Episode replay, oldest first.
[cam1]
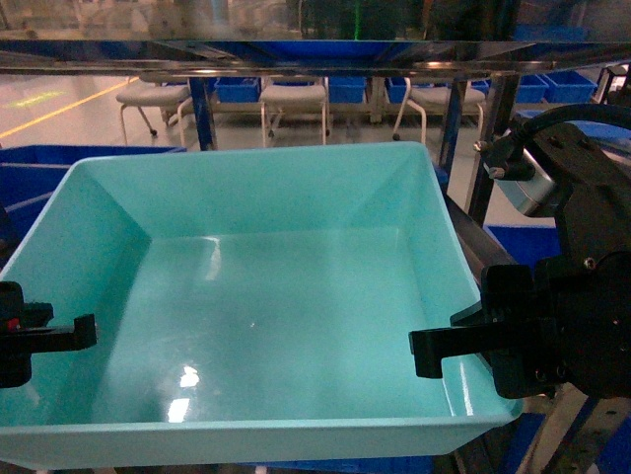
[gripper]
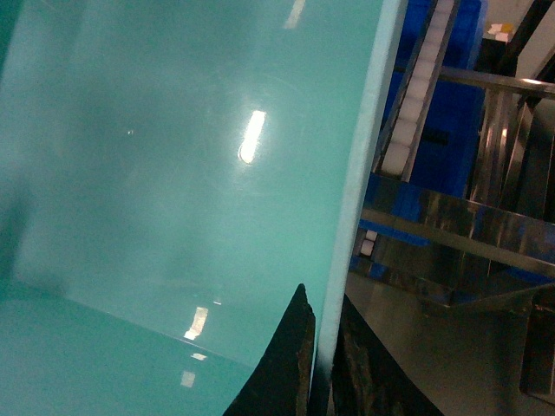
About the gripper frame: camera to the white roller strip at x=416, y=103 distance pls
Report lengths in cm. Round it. Approx. 41cm
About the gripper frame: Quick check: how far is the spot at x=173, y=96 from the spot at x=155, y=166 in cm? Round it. Approx. 4cm
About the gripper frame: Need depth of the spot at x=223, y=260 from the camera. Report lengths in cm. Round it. Approx. 19cm
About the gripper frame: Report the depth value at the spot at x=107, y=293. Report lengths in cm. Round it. Approx. 20cm
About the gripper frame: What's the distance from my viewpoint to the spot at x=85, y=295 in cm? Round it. Approx. 20cm
